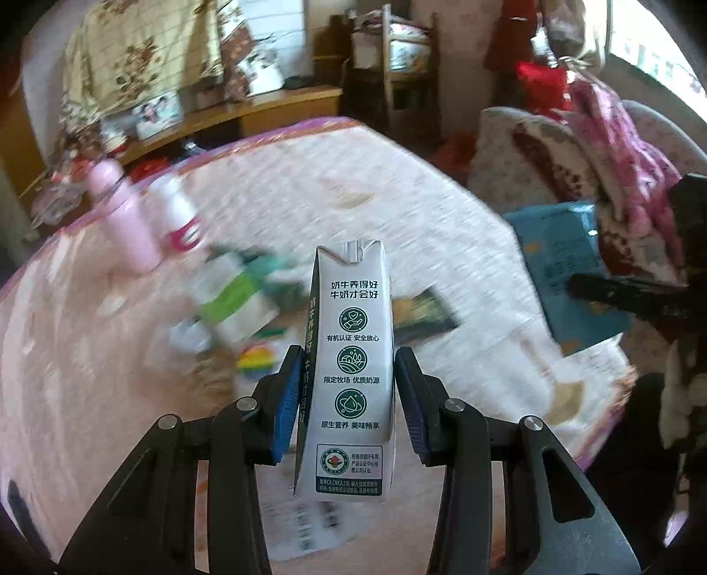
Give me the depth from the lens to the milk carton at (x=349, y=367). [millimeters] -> 102 mm
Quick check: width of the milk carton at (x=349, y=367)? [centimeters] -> 3.5 cm
